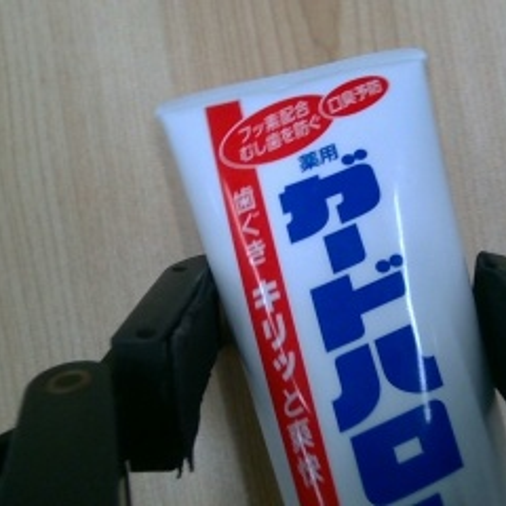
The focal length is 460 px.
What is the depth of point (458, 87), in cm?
11.0
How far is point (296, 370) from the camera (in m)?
0.076
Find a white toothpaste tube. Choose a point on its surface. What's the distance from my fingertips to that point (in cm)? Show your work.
Where the fingertips would meet: pixel (343, 279), depth ~ 11.2 cm
White toothpaste tube: pixel (306, 148), depth ~ 7.6 cm
Forward = object depth - fingertip depth = 7.6 - 11.2 = -3.6 cm
Right of the fingertips ~ -0.9 cm
Down from the fingertips ~ -2.4 cm
Distance = sqrt(forward**2 + right**2 + down**2) = sqrt((-3.6)**2 + (-0.9)**2 + (-2.4)**2) = 4.4 cm
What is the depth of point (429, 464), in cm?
7.5
